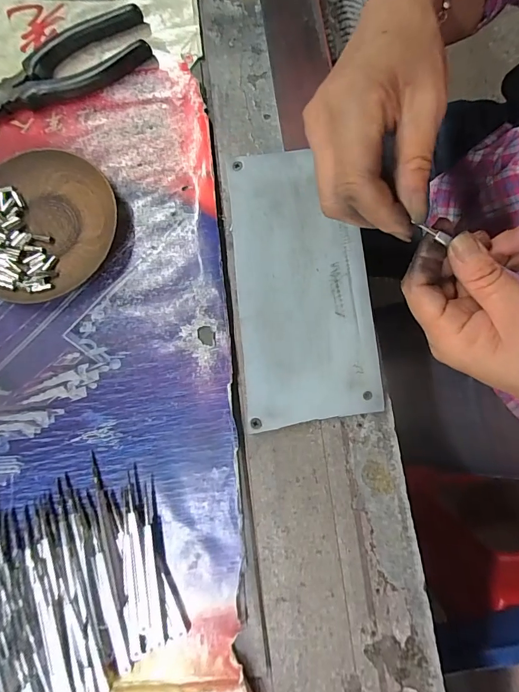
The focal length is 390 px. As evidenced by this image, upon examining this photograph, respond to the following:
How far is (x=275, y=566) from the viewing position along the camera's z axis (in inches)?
10.94

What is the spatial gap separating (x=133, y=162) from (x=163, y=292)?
11.1 cm

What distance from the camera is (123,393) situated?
0.974ft

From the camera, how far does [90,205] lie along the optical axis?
29.9 cm

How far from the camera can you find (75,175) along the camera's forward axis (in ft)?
0.98

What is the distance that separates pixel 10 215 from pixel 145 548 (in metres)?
0.26

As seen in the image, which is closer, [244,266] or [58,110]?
[244,266]

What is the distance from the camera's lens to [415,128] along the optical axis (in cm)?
17.2

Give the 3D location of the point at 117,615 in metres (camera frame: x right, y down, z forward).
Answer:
(-0.084, 0.160, 0.280)

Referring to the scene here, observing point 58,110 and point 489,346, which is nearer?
point 489,346

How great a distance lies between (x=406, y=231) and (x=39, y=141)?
0.999 feet

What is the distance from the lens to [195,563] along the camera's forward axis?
283 millimetres

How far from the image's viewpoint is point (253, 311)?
10.85 inches

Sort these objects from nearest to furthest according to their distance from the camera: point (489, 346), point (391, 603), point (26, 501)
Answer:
1. point (489, 346)
2. point (391, 603)
3. point (26, 501)

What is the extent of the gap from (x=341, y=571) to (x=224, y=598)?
76 millimetres

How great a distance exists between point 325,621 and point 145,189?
12.74 inches

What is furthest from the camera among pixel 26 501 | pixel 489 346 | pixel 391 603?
pixel 26 501

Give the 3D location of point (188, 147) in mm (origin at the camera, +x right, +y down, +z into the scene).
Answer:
(-55, -162, 297)

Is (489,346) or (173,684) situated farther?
(173,684)

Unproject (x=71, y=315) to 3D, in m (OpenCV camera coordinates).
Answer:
(-0.136, -0.028, 0.305)

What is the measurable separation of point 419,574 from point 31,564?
24.9 cm

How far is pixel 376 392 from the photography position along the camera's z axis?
266 mm

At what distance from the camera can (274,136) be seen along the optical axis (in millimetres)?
291
